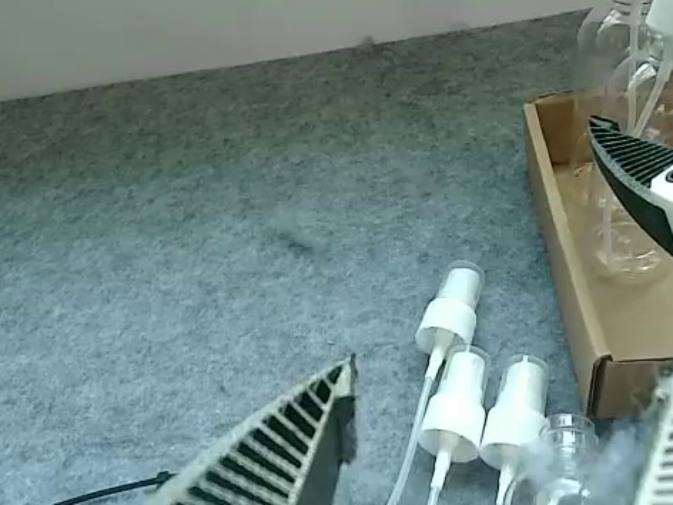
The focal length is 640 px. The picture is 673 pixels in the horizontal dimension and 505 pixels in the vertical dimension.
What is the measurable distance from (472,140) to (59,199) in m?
0.247

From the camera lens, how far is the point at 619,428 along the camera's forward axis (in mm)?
229

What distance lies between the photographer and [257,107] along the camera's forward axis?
0.423 meters

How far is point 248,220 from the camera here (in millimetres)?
352

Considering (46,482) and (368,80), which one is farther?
(368,80)

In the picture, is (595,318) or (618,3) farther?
(618,3)

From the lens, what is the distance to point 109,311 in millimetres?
326

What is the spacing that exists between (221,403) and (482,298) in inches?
4.83

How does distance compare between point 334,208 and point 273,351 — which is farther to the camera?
point 334,208

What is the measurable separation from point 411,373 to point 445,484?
0.163 feet

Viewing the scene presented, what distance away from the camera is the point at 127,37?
460mm

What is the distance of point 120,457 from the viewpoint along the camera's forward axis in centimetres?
26.8

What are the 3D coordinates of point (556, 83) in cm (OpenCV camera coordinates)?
(13.1, -10.0, 38.2)

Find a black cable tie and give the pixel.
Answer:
(74, 502)

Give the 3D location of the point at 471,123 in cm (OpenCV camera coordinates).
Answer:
(7.8, -7.4, 37.2)

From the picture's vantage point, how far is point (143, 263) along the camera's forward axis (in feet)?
1.135

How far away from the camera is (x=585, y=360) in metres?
0.225

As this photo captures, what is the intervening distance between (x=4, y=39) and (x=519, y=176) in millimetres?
365
